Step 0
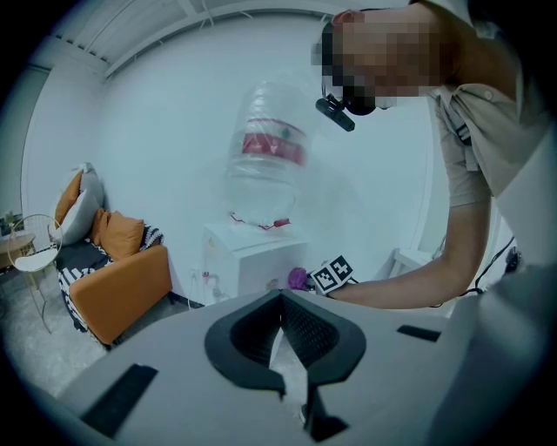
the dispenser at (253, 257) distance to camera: 29.0 cm
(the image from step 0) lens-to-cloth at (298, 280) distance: 41.3 cm
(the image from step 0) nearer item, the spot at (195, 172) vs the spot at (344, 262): the spot at (344, 262)
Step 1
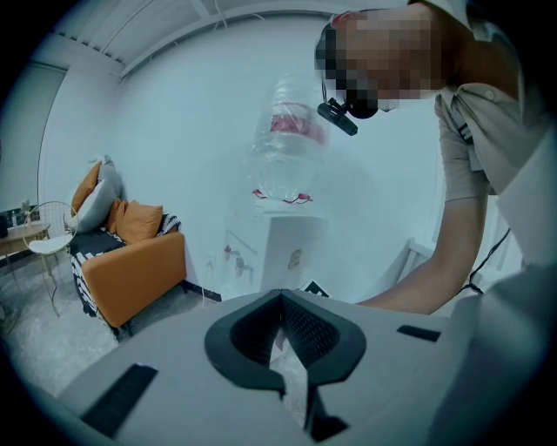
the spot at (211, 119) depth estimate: 69.2 cm
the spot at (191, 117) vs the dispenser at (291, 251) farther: the spot at (191, 117)
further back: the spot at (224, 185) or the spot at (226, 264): the spot at (224, 185)
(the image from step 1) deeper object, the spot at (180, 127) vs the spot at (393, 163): the spot at (180, 127)
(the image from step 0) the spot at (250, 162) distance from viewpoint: 31.5 cm
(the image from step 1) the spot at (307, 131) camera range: 34.0 cm
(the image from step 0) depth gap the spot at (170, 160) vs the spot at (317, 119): 28.7 cm
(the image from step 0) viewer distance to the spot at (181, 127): 63.0 cm
